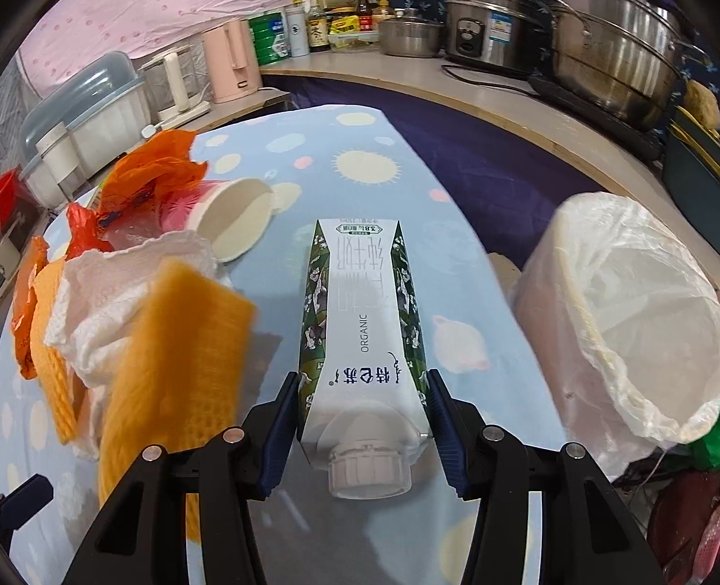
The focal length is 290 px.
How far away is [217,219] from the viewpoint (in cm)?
16.9

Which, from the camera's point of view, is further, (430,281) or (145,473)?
(430,281)

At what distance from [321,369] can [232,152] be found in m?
0.316

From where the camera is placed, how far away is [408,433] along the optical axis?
0.284ft

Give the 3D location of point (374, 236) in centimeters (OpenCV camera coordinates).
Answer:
(0.7, -2.7, 13.8)

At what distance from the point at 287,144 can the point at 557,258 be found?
0.968 feet

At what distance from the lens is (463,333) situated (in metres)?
0.166

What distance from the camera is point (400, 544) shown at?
0.098m

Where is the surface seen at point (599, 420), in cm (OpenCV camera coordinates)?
(15.1, 7.8, 12.2)

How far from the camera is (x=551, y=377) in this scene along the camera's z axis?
0.508 feet

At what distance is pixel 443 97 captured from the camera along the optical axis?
0.335 m

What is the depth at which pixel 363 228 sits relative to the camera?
5.56 inches

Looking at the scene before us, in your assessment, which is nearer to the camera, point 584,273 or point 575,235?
point 575,235

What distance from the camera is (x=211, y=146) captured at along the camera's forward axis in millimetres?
317

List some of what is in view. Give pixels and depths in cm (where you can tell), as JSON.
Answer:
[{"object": "dish rack", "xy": [81, 118]}, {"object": "spotted blue table", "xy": [362, 147], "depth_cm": 29.1}, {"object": "pink kettle", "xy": [231, 59]}, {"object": "paper cup", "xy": [235, 217], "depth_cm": 18.6}, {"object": "white bag", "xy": [630, 330]}]

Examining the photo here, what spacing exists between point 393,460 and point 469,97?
0.452 meters

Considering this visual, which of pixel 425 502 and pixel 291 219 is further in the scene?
pixel 291 219

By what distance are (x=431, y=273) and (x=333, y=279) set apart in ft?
0.302
